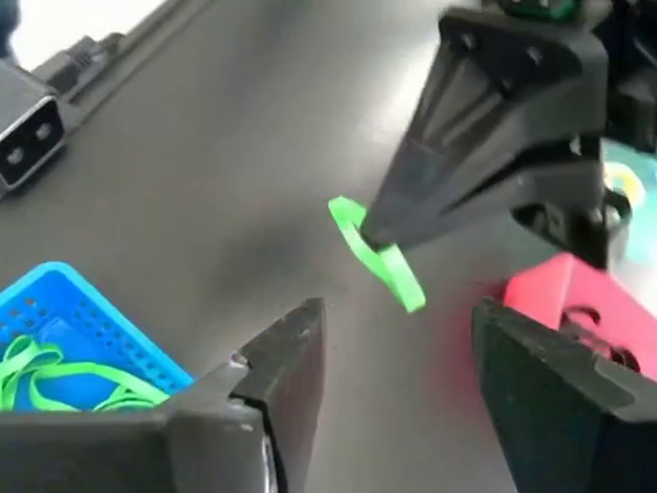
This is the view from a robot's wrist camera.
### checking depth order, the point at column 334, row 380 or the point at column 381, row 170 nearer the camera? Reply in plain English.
Of the point at column 334, row 380 and the point at column 381, row 170, the shallower in depth is the point at column 334, row 380.

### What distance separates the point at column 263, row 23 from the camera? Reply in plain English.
In camera coordinates, the point at column 263, row 23 has a depth of 13.3 in.

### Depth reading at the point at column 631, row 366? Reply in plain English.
The depth of the point at column 631, row 366 is 16.1 in.

